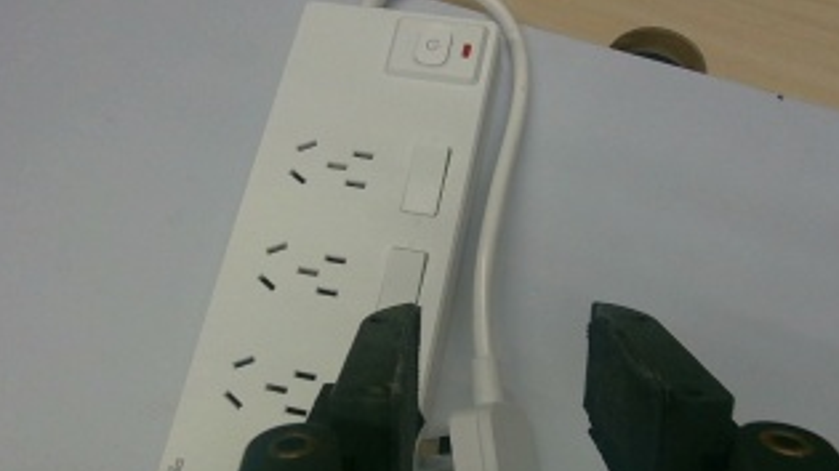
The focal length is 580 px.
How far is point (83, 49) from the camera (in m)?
0.277
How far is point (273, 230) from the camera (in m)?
0.219
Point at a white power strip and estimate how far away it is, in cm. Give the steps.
Location: (344, 243)
Endpoints: (232, 238), (446, 303)
Size in the image = sqrt((446 - 232)^2 + (303 - 238)^2) = 224 px
Real size: about 8.6 cm
Depth = focal length * real size / size in the image = 580 * 8.6 / 224 = 22.3 cm
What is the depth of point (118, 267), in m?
0.247
